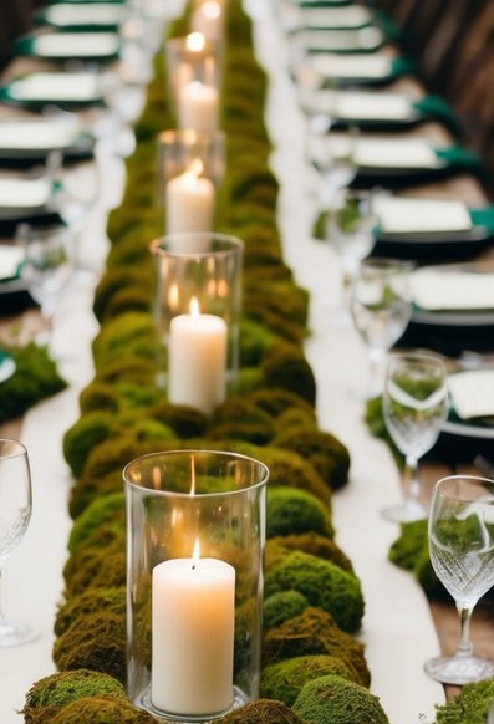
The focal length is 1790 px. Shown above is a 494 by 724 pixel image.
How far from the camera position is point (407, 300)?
8.92ft

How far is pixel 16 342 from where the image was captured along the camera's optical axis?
308 cm

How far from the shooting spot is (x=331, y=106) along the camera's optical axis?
453 cm

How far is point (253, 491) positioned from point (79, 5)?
19.0 ft

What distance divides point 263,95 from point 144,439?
9.26 feet

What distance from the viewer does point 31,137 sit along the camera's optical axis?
14.6 ft

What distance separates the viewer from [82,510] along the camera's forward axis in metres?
2.28

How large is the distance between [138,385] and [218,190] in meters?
0.84

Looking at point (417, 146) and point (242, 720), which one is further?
point (417, 146)

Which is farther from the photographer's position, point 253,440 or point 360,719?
point 253,440

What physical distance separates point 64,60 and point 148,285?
314 cm

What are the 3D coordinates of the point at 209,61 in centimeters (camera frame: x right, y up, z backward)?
(-9, 71, -426)

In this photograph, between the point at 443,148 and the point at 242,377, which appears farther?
the point at 443,148

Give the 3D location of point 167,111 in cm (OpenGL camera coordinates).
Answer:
(-21, 65, -470)

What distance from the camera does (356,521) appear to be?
2.43 meters

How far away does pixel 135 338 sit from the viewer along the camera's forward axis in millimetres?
2778

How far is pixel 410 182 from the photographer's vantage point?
426 cm

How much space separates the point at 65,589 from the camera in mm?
2126

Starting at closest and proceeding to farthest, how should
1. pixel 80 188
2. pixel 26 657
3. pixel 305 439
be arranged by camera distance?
pixel 26 657 → pixel 305 439 → pixel 80 188

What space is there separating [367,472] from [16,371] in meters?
0.61

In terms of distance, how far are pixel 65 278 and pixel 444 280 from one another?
726 mm

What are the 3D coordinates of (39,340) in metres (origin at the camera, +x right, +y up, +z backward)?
(-0.36, 0.04, -3.11)

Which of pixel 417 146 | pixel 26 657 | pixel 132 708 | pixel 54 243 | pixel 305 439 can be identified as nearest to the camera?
pixel 132 708
